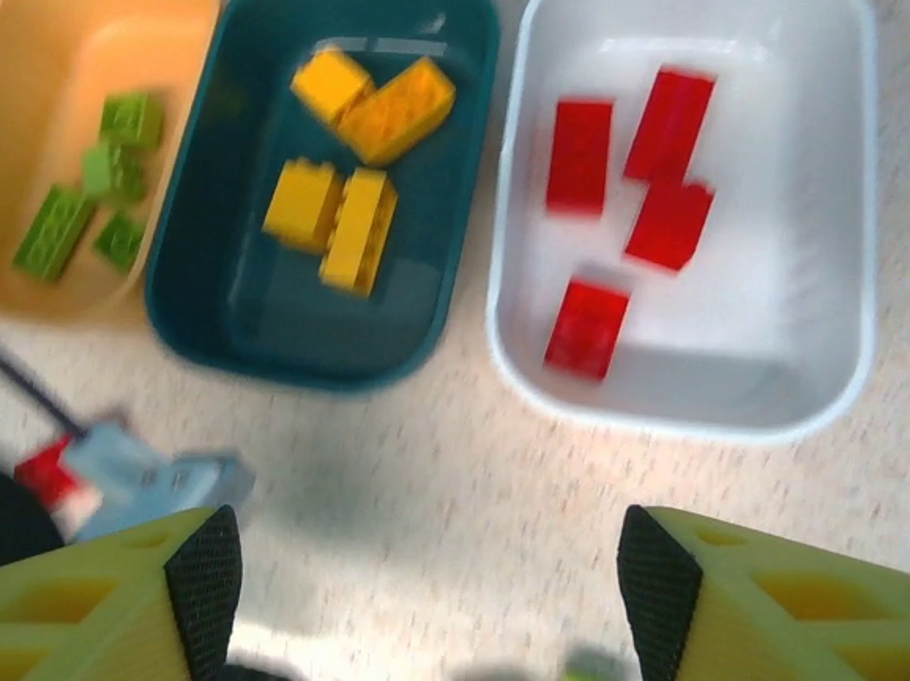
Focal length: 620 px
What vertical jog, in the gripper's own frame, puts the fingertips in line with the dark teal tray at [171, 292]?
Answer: 6.8 cm down
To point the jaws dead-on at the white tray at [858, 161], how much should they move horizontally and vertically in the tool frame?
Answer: 19.4 cm to the right, then 1.1 cm up
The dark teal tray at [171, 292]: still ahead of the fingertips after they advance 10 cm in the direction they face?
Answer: Yes
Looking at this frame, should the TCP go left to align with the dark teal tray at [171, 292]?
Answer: Yes
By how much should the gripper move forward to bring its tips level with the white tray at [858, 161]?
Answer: Roughly 20.7 cm
